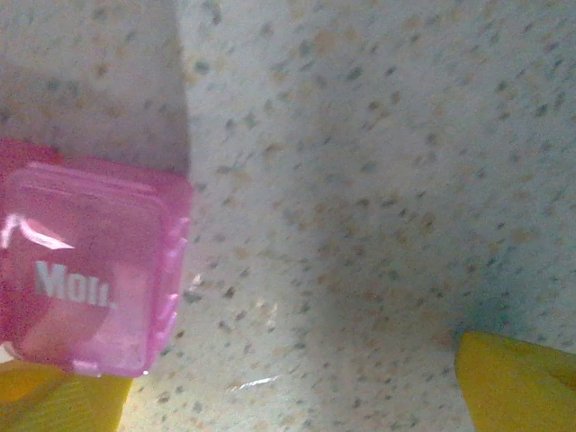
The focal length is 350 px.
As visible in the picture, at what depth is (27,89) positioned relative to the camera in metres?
0.07

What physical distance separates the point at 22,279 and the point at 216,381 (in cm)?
5.6

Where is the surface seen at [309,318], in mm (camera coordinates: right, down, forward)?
(5, 26, 92)

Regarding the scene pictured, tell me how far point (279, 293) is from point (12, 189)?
59 mm

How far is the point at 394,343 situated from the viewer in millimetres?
95

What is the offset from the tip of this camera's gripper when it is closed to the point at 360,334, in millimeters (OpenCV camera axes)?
(18, -4, 1)

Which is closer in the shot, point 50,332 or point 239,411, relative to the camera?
point 50,332

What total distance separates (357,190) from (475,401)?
5.9cm

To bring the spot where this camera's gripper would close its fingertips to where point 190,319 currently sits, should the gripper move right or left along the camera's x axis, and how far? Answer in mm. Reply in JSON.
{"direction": "left", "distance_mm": 27}

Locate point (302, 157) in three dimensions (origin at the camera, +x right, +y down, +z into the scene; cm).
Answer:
(0.3, -1.4, 7.9)

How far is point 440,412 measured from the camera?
10.3cm

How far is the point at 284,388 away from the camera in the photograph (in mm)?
99

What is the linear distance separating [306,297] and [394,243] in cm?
2.6

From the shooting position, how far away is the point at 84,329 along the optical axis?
66 millimetres

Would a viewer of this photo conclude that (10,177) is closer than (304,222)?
Yes

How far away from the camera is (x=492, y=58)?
7.4 centimetres

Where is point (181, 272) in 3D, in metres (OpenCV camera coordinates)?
(-0.027, 0.013, 0.086)

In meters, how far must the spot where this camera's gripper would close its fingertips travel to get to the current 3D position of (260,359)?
0.01

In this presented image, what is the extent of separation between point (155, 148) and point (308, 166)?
34mm

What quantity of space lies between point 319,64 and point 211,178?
3.4 centimetres

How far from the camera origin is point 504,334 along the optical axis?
9.5cm

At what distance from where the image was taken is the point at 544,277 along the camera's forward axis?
0.09 m

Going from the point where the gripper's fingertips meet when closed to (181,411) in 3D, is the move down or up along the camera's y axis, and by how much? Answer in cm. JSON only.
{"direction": "down", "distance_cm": 2.1}

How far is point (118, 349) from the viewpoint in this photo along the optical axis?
0.221ft
